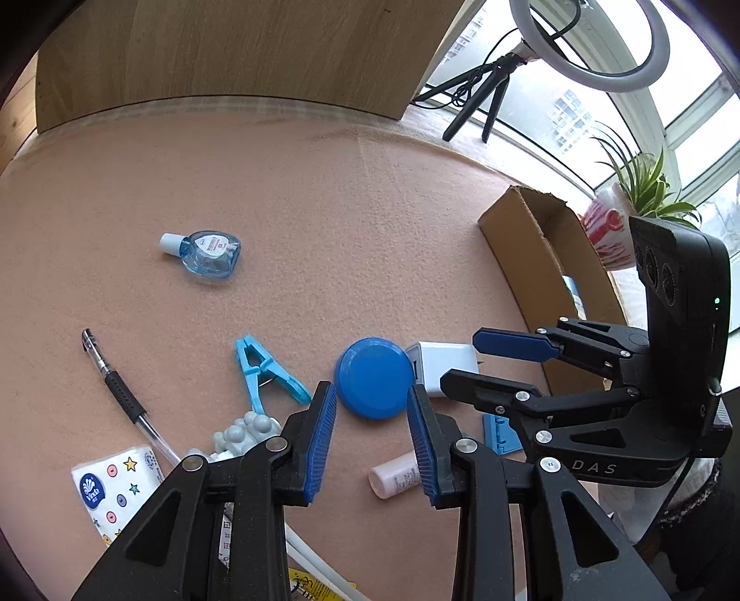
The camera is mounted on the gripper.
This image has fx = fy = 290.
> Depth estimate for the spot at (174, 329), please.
13.6 cm.
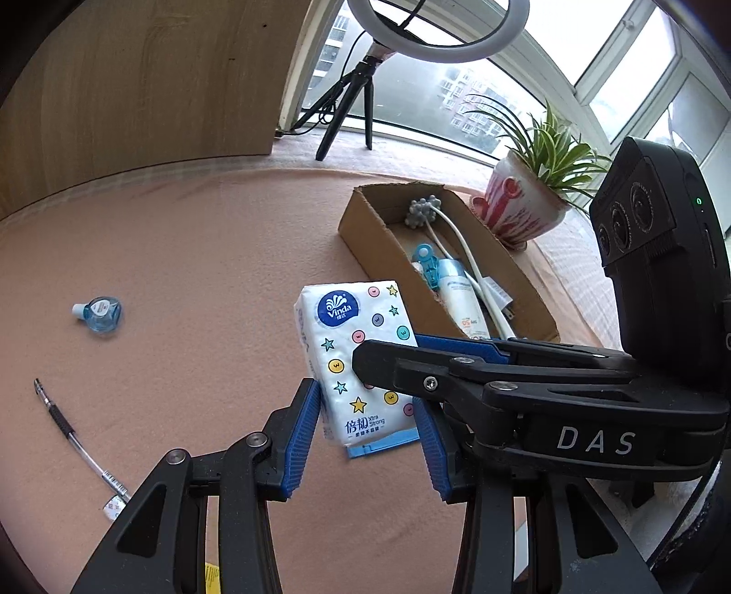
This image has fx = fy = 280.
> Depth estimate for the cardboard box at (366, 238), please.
27.5 cm.
